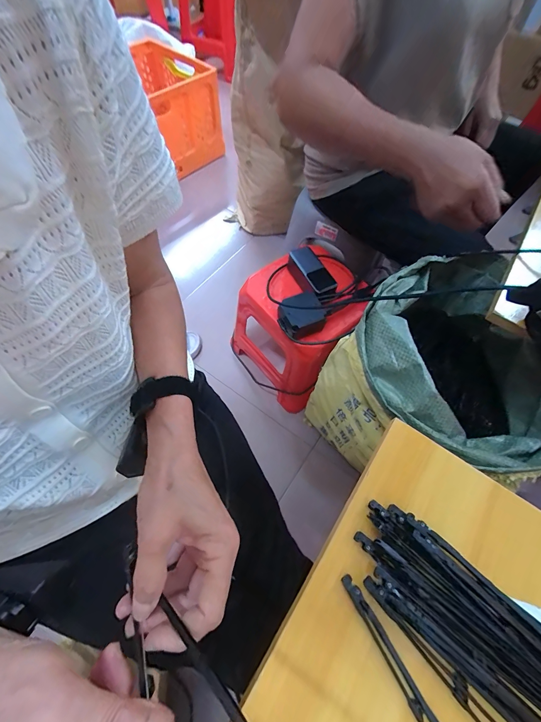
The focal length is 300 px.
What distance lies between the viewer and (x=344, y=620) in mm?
227

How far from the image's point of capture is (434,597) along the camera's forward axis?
226 millimetres

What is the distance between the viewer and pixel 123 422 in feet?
0.991

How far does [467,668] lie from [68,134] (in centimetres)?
42.5

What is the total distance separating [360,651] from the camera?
219mm

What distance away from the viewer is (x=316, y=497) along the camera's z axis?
31.61 inches

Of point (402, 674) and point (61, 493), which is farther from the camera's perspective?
point (61, 493)

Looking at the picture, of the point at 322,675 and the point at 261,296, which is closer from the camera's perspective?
the point at 322,675

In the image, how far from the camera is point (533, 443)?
0.429 m

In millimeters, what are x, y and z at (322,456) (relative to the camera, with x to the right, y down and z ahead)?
(135, 250, 776)

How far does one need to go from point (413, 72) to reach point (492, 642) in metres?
0.880

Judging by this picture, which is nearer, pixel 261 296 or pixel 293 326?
pixel 293 326

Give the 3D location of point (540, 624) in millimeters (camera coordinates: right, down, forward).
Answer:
(209, 204, 230)

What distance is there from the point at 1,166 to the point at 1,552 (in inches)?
13.61

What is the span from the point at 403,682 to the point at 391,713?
0.020m

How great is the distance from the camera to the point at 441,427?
15.95 inches

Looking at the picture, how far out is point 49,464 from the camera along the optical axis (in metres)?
0.263

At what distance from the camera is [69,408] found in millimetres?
259

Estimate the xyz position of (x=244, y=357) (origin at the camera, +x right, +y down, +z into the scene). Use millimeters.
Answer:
(-77, -12, 870)

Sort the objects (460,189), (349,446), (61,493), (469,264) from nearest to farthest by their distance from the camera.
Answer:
(61,493) < (460,189) < (469,264) < (349,446)

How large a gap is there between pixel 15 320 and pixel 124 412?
146 mm

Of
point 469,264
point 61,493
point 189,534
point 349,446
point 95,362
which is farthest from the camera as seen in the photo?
point 349,446

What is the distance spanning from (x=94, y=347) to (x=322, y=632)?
27.9 cm
